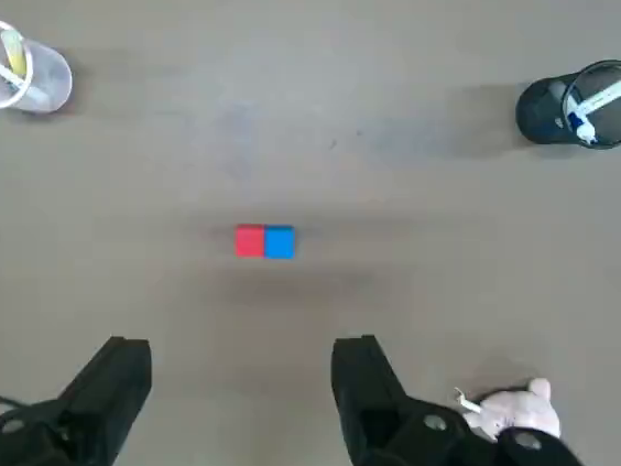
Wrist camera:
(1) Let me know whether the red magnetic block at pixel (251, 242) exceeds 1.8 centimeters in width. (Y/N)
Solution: Y
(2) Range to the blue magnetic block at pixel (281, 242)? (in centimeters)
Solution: 52.2
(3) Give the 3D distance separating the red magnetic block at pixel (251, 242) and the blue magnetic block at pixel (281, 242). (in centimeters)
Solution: 3.6
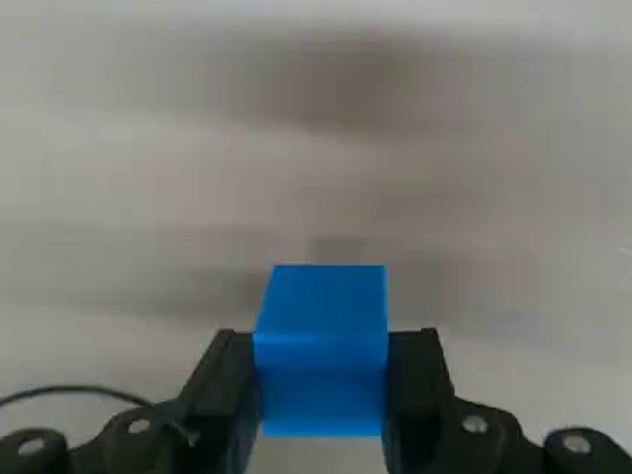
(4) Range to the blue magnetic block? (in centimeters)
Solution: 12.1
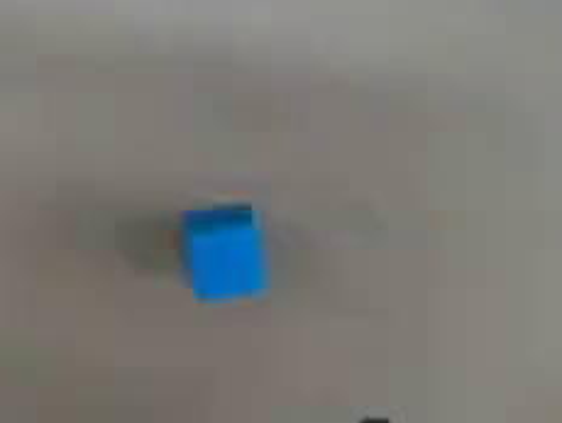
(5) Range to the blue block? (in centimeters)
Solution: 46.4
